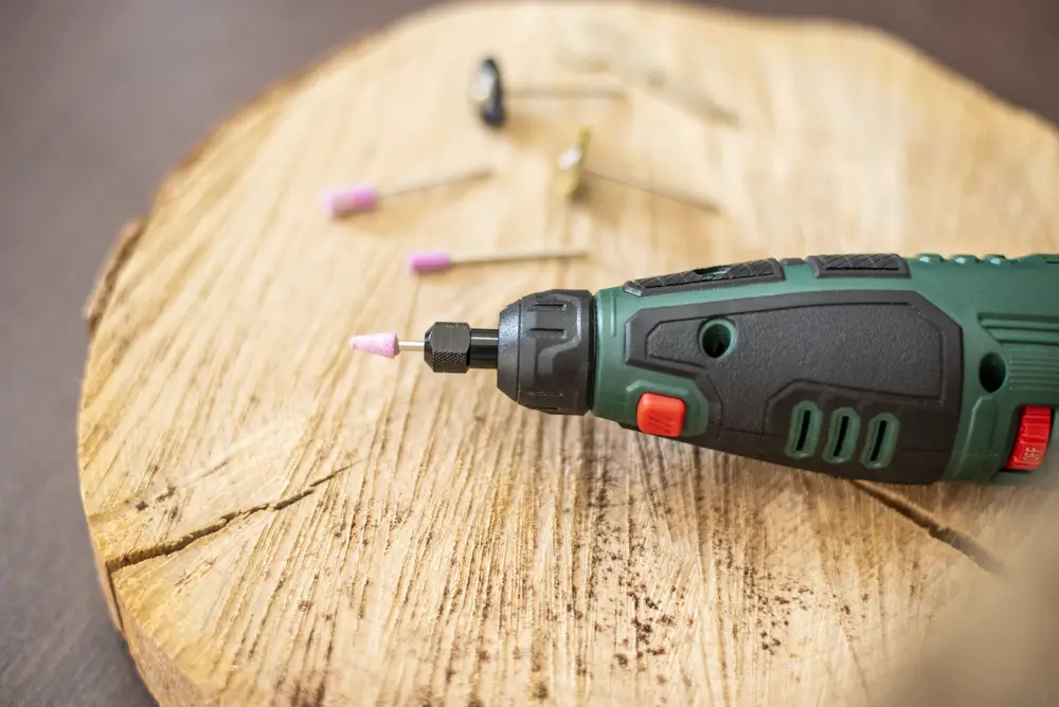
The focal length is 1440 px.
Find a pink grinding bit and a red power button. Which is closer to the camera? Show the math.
Pink grinding bit: pixel (482, 257), depth ≈ 36.8 cm
Red power button: pixel (1031, 438), depth ≈ 30.2 cm
Comparison: 30.2 < 36.8
Closer to the camera: red power button
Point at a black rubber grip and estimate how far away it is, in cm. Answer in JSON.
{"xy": [817, 376], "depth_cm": 29.9}
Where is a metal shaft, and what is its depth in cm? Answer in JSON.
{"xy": [654, 189], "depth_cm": 38.8}
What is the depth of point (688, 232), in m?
0.38
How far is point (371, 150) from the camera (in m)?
0.40
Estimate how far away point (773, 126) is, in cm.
40.4
